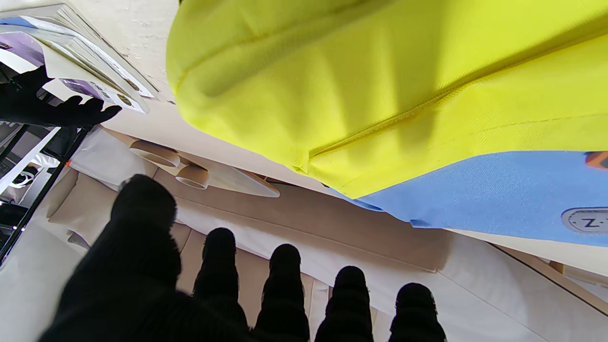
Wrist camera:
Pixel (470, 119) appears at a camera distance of 14.1 cm.
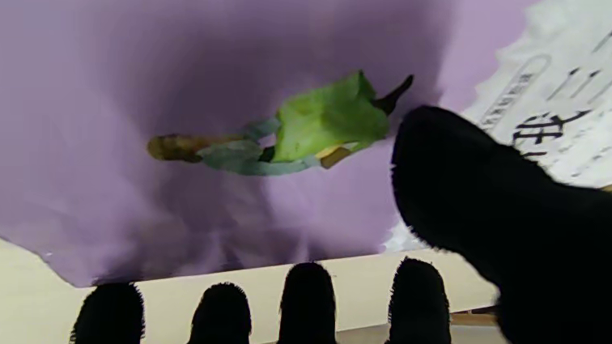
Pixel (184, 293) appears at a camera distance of 22.8 cm.
